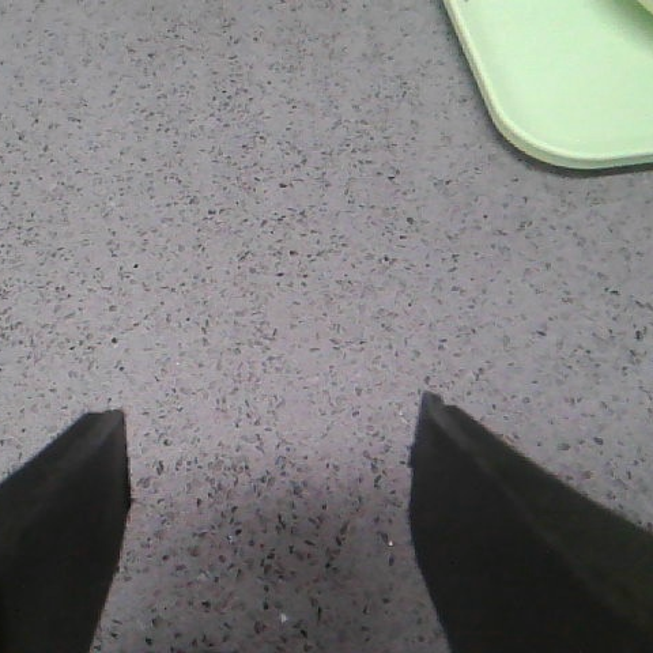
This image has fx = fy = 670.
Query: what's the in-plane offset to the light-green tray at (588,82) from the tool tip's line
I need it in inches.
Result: 5.8 to the right and 2.2 up
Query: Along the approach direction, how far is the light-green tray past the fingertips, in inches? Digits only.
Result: 8.5
